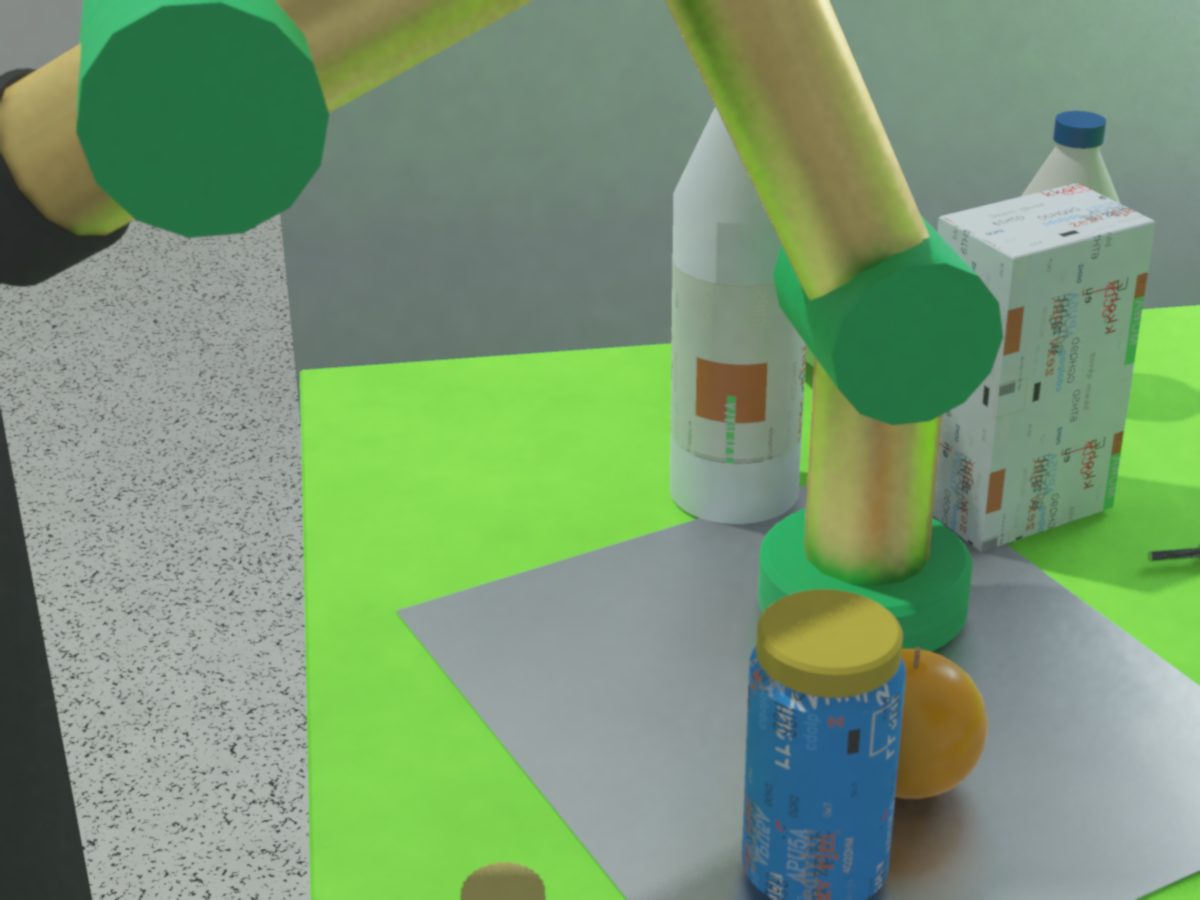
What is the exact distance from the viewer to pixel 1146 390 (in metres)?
1.24

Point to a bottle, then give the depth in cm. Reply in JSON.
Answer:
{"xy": [730, 347], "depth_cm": 104.1}

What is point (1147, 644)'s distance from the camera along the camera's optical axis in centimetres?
99.6

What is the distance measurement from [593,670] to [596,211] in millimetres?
561

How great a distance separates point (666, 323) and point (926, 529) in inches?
22.05

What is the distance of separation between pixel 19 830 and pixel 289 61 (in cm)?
72.8

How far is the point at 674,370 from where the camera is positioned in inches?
42.44

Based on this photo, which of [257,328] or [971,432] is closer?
[971,432]

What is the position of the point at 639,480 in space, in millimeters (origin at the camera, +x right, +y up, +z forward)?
(24, -18, 1144)

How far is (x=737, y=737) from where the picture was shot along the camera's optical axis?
0.93 m

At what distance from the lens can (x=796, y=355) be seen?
1.06 metres

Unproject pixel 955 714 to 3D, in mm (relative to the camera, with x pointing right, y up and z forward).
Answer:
(159, -118, 855)

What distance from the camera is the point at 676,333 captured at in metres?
1.06

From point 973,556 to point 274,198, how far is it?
530mm

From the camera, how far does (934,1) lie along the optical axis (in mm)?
1410

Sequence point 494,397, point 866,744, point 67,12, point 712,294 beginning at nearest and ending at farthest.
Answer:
1. point 866,744
2. point 712,294
3. point 494,397
4. point 67,12

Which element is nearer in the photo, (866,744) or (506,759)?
(866,744)

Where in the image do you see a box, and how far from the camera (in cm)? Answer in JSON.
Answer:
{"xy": [1046, 363], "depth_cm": 102.6}

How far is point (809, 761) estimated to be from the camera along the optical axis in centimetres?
77.8
